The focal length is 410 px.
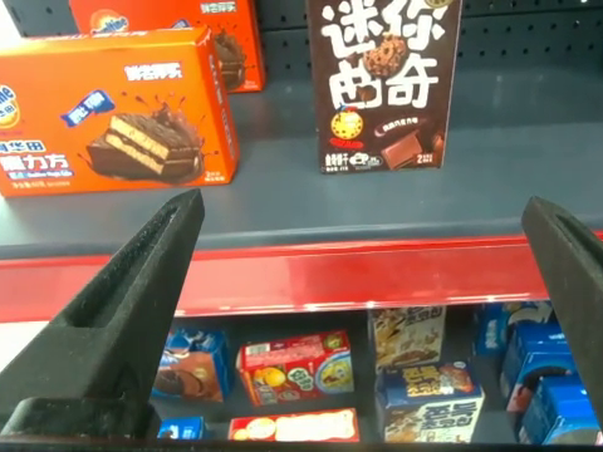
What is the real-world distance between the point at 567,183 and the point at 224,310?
0.711ft

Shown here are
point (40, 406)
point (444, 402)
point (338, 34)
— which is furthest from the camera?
point (444, 402)

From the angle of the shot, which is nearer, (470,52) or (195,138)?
(195,138)

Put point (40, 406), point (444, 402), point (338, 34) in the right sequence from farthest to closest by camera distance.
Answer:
point (444, 402)
point (338, 34)
point (40, 406)

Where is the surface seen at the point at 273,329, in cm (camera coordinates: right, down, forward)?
(-3.6, 13.5, 53.1)

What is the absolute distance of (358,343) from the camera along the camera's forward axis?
0.537 metres

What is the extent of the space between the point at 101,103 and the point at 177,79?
4.5 centimetres

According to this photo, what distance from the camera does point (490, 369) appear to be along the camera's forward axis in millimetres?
539

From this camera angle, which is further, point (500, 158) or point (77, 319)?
point (500, 158)

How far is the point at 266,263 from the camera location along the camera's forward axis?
21.2 centimetres

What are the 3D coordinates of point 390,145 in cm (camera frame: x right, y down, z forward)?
(5.6, -5.1, 25.6)

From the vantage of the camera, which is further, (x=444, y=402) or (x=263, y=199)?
(x=444, y=402)

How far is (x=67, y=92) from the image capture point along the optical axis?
0.226 meters

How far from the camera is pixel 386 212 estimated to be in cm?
22.7

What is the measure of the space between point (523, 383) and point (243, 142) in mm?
442

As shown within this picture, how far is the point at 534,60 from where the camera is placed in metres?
0.426

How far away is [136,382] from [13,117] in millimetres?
216

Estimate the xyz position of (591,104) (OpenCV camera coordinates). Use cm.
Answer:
(25.2, -10.6, 33.6)

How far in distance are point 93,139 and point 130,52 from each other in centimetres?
5.7

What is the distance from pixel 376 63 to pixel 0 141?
0.219 metres

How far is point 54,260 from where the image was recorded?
8.34 inches

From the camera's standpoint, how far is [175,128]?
0.776 feet

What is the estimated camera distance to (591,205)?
0.219 meters
